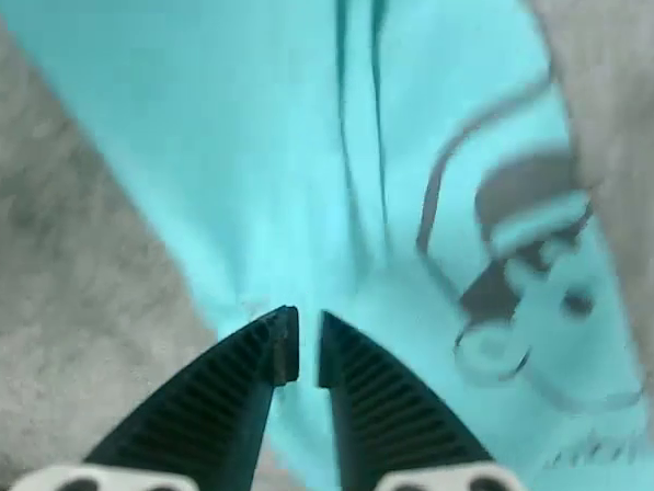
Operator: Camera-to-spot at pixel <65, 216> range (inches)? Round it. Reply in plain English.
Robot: Roughly 7 in.
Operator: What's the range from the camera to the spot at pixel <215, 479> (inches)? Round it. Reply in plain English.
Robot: Somewhere near 3 in.
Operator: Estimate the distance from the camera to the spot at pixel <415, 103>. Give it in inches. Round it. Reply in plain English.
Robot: It's roughly 6 in from the lens.
